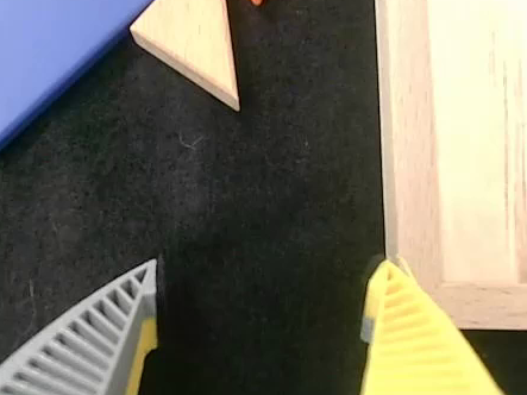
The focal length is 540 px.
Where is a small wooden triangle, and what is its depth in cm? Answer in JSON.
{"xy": [198, 31], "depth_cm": 13.7}
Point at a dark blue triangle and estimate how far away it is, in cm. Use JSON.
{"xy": [43, 37], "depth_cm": 13.3}
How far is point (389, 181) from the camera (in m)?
0.134
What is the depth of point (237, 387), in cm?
13.1
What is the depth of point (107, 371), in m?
0.092
